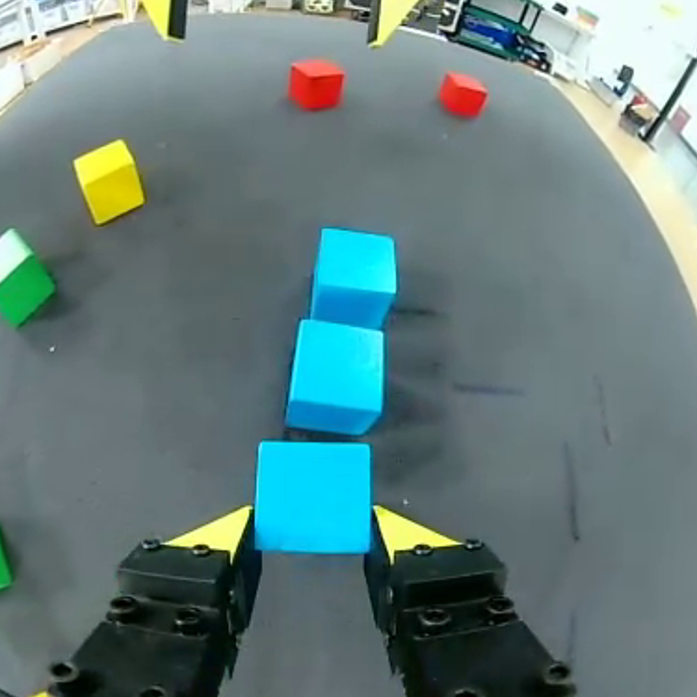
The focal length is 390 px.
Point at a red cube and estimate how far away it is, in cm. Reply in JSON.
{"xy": [316, 80], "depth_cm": 22.3}
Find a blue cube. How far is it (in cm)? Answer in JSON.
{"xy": [311, 508], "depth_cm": 9.6}
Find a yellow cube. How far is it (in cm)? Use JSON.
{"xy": [110, 179], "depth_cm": 16.0}
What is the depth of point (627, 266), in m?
0.227
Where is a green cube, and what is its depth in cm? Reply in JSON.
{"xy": [13, 279], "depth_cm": 13.1}
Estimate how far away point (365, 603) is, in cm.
12.3
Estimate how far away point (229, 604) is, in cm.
6.7
